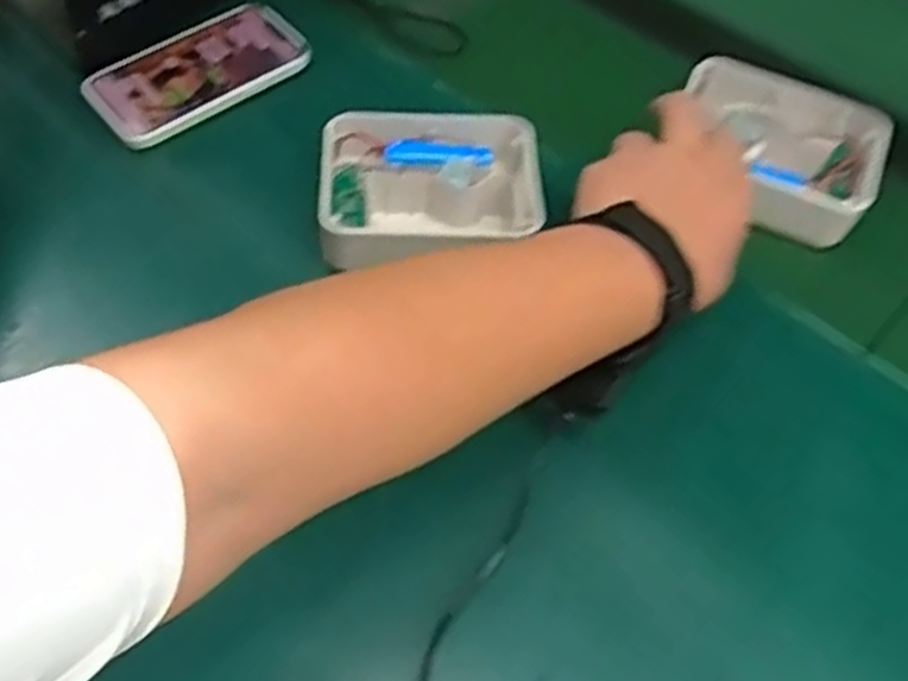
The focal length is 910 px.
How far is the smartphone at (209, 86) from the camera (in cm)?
64.2
